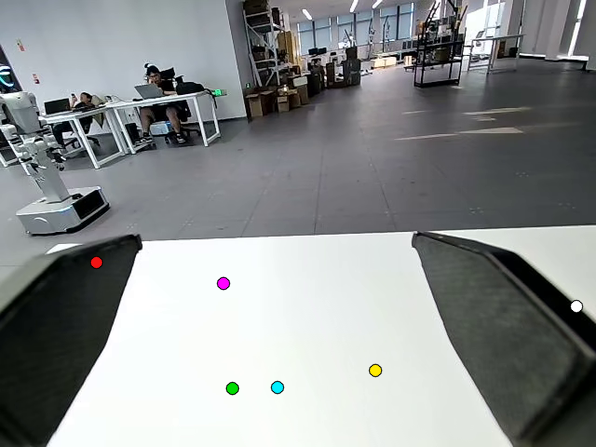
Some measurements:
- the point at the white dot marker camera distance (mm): 50
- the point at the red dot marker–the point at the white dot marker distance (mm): 109
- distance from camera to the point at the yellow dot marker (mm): 267
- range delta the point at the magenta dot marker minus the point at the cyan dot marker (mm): 145
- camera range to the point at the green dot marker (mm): 271
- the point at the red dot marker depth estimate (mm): 77
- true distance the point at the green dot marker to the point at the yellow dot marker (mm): 138
